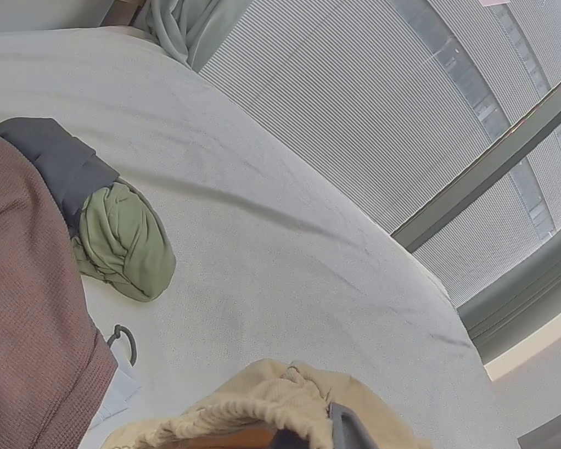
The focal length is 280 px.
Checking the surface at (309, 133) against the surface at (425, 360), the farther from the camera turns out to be the surface at (309, 133).
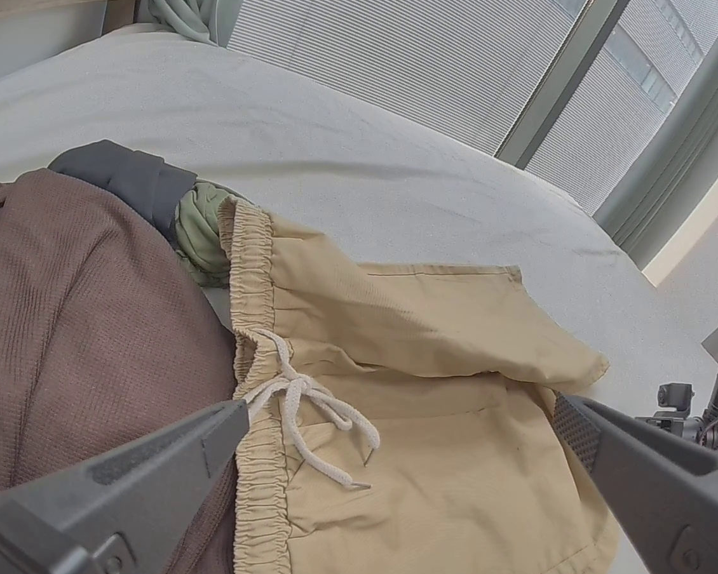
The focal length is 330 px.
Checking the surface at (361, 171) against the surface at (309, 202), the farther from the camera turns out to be the surface at (361, 171).
